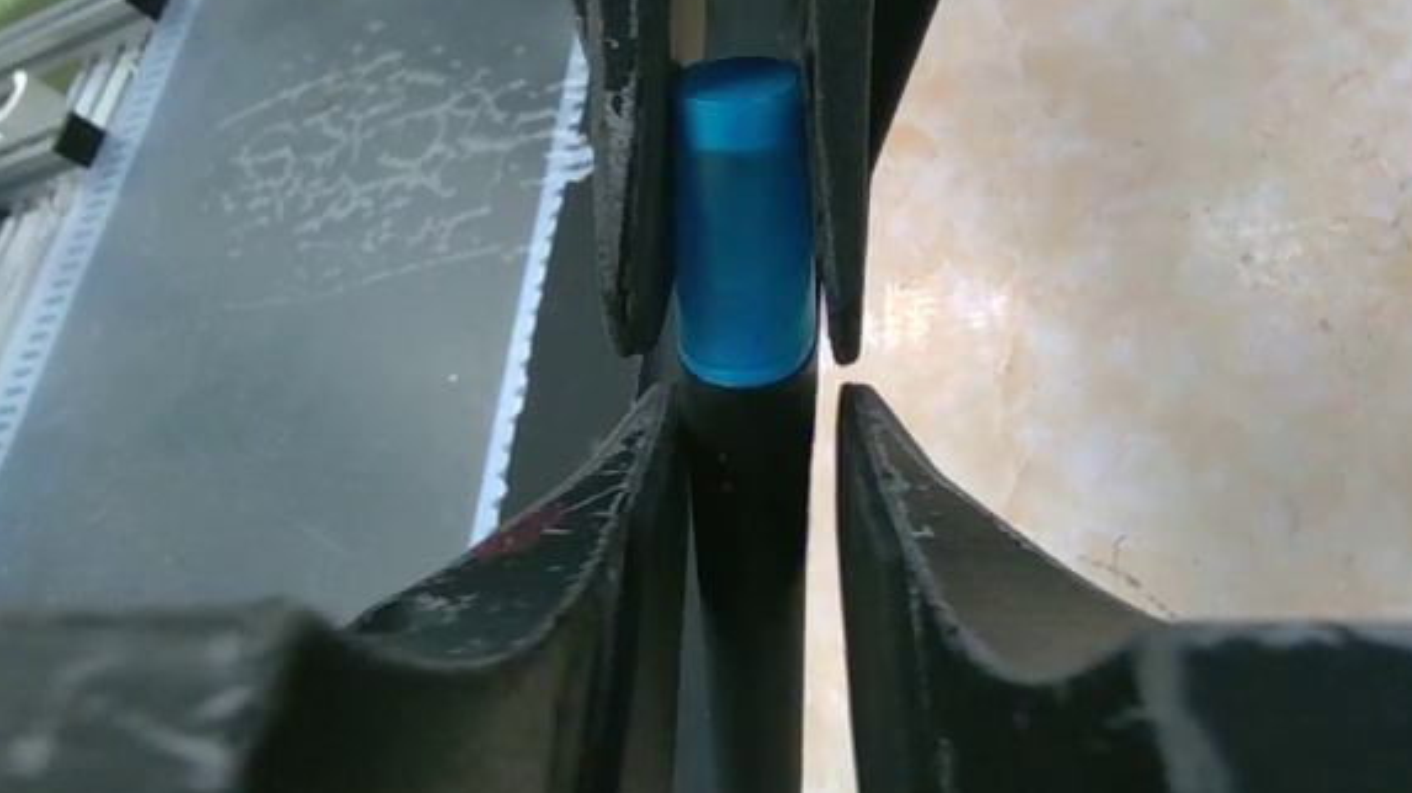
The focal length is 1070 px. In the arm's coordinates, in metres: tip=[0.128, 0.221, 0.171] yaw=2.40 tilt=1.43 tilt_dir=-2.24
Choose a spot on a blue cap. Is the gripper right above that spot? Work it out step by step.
Blue cap: at (747, 279)
Spot straight below the gripper: (1058, 635)
Gap right in the picture ≈ 0.016 m (as if seen from straight overhead; perspective puts the point's pixel left of the landing spot)
Gap up in the picture ≈ -0.001 m
Picture right, in the arm's axes = (cos(yaw), sin(yaw)) = (cos(2.40), sin(2.40)) = (-0.737, 0.675)
Picture up, in the arm's axes = (-sin(yaw), cos(yaw)) = (-0.675, -0.737)
Move = gap right × picture right + gap up × picture up = 0.016 × (-0.737, 0.675) + (-0.001) × (-0.675, -0.737) = (-0.011, 0.012) m
Target = tip + move = (0.128, 0.221) + (-0.011, 0.012) = (0.117, 0.233) m
Length of the move = √((-0.011)² + 0.012²) = 0.016 m
Lined up (within 0.02 m)? 0.016 < 0.02, so yes
